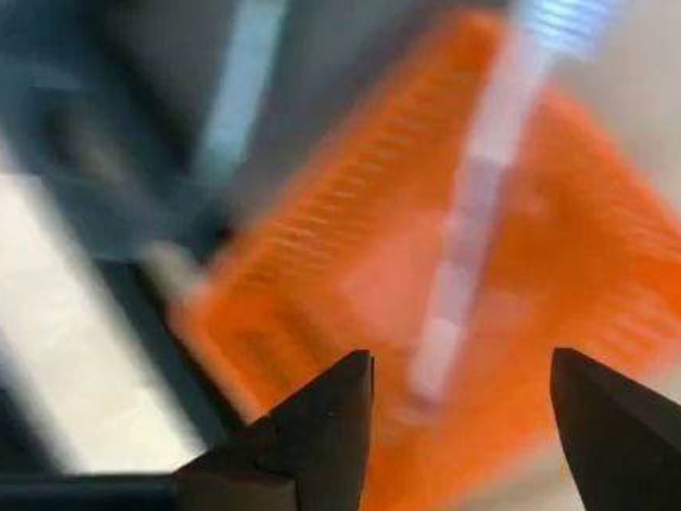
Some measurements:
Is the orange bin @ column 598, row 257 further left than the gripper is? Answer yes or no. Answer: No
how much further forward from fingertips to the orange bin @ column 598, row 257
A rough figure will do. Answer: Roughly 8 cm
